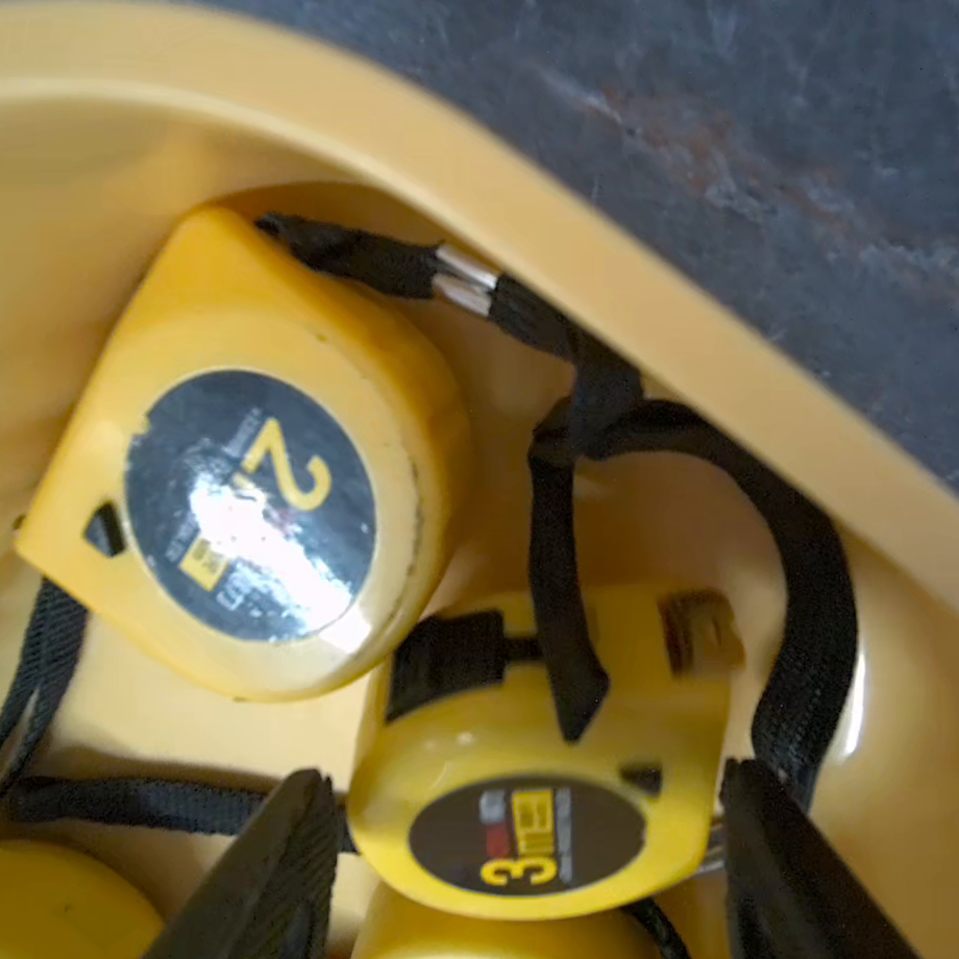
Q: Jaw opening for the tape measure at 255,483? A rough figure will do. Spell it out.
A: five centimetres
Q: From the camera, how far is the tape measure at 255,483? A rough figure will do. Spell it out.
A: nine centimetres
